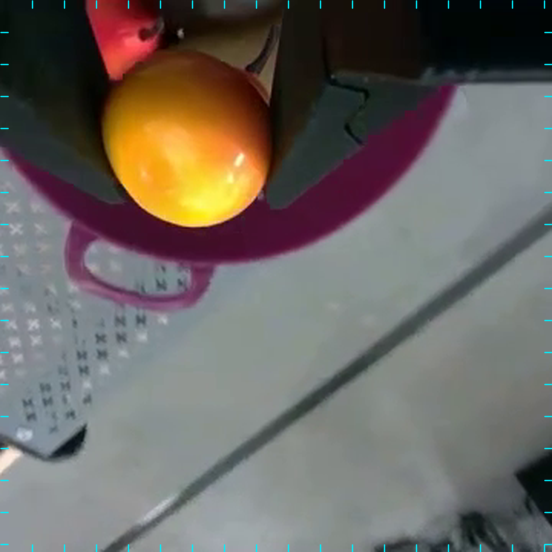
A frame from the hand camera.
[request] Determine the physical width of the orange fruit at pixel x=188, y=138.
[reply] 2.8 cm
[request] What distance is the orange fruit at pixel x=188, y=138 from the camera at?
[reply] 7.6 cm
